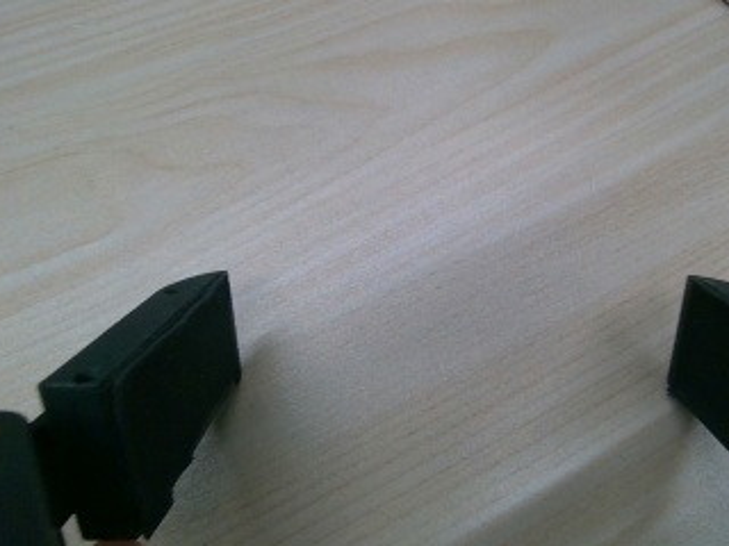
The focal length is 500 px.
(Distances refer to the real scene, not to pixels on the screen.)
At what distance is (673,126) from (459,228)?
67mm

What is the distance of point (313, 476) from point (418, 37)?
12.2 cm

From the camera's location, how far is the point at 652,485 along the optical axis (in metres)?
0.092

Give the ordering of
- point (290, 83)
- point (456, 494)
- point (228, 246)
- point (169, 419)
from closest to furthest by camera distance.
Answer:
point (169, 419)
point (456, 494)
point (228, 246)
point (290, 83)

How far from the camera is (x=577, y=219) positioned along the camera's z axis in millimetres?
116

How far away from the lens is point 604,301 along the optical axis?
0.352ft

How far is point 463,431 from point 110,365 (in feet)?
0.215

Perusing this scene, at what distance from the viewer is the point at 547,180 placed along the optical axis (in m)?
0.121

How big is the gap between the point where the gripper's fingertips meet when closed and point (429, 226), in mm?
21

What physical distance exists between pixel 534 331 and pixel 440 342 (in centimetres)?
2.1

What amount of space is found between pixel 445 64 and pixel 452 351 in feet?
0.275

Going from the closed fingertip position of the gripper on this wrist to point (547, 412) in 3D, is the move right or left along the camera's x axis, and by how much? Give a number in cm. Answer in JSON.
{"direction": "right", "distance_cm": 1.8}

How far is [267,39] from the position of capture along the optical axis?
14.9 centimetres

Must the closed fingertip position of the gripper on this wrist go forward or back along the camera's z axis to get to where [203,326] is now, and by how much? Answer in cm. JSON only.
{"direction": "back", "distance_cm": 2.9}

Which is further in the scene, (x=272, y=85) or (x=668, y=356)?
(x=272, y=85)

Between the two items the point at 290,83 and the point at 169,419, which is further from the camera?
the point at 290,83

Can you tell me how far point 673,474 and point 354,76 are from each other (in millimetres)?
125

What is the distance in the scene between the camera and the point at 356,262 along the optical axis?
0.117 meters

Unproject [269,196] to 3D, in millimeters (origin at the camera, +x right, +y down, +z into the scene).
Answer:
(-23, -19, 126)

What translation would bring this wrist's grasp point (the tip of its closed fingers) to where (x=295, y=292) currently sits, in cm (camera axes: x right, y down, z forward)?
(-3.6, -0.3, 0.3)

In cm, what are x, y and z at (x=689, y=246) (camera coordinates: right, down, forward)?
(7.7, -0.6, 11.0)

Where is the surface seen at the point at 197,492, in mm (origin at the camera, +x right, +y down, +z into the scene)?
(-32, 43, 99)

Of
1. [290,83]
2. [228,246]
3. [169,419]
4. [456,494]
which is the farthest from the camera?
[290,83]

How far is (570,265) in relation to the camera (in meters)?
0.111

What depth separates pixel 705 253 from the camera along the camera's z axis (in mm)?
109

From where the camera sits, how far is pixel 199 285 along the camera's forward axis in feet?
0.289

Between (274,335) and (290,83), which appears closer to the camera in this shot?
(274,335)
